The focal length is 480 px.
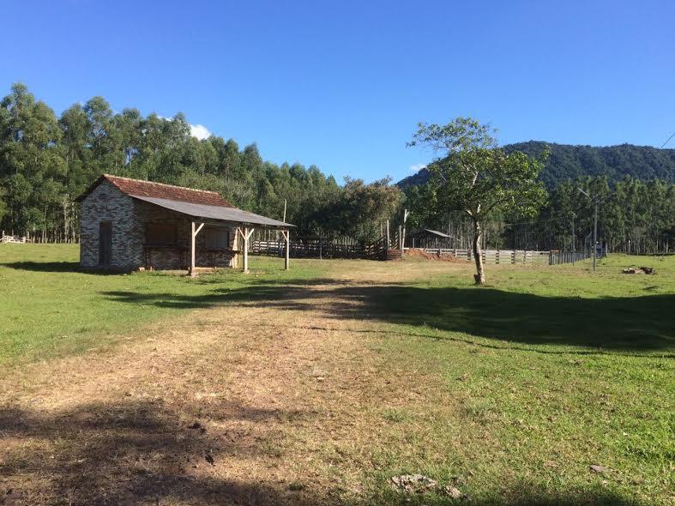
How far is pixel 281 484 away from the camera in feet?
11.4

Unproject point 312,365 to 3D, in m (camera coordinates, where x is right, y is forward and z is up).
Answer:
(-0.37, 7.21, -1.69)

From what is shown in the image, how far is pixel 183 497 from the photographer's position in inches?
127

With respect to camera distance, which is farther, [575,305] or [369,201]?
[369,201]

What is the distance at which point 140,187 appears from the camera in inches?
1066

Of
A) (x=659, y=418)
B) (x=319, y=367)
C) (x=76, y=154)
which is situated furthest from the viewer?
(x=76, y=154)

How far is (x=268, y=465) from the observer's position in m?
3.78

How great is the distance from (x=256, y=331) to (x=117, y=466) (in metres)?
6.35

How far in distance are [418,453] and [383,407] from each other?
1.24 m

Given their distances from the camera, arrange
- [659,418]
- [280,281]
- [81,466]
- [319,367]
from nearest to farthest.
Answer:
[81,466]
[659,418]
[319,367]
[280,281]

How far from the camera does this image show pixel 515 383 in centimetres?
649

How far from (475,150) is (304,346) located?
50.8 feet

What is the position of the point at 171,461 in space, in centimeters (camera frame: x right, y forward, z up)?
(-130, 376, -164)

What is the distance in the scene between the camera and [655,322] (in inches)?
473

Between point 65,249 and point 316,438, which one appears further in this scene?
point 65,249

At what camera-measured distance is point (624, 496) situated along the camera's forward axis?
3.42 metres

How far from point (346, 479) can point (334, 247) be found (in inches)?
1892

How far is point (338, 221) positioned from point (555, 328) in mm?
46744

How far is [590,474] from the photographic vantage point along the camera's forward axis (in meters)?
3.75

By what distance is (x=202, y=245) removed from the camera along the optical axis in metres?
28.3

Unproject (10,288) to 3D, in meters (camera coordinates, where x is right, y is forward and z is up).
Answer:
(-11.00, 16.16, -1.20)

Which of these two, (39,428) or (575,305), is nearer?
(39,428)

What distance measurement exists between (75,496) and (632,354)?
29.7 feet
